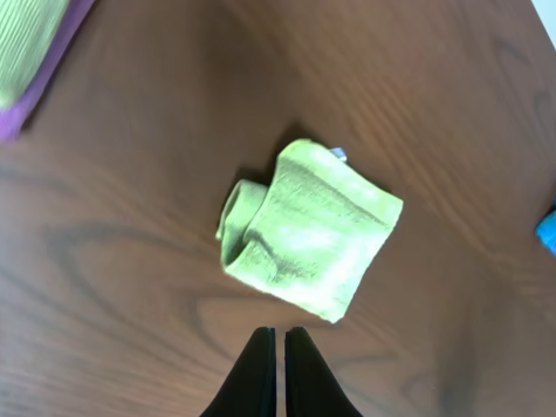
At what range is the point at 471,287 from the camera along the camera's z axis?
0.542m

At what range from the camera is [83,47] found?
257 millimetres

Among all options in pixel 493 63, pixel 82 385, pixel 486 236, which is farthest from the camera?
pixel 486 236

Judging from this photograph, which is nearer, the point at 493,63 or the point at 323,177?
the point at 323,177

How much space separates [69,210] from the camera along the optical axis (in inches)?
10.42

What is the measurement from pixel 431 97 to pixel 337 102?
145 mm

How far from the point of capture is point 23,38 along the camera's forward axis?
0.187m

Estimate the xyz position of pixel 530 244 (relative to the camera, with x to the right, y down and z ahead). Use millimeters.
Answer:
(411, 58, 617)

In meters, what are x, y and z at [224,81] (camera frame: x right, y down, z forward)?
(-0.044, -0.105, 0.314)

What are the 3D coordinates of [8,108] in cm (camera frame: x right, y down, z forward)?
(-15.3, -5.7, 21.2)

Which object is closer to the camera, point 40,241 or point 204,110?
point 40,241

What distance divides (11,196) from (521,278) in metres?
0.688

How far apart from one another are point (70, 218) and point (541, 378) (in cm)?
82.6

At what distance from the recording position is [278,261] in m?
0.313

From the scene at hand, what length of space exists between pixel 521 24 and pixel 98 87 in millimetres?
567

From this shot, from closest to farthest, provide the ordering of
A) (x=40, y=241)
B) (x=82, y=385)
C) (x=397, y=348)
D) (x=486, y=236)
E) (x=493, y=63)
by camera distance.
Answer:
1. (x=40, y=241)
2. (x=82, y=385)
3. (x=397, y=348)
4. (x=493, y=63)
5. (x=486, y=236)

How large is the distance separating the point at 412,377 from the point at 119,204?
42.5 centimetres

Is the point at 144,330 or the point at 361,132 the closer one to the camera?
the point at 144,330

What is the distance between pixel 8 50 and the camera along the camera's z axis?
0.182 metres

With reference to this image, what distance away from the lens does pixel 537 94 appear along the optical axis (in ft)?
1.895

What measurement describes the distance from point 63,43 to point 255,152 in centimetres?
16.3

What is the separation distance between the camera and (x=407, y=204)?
17.71 inches

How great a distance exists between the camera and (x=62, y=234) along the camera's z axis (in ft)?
0.866
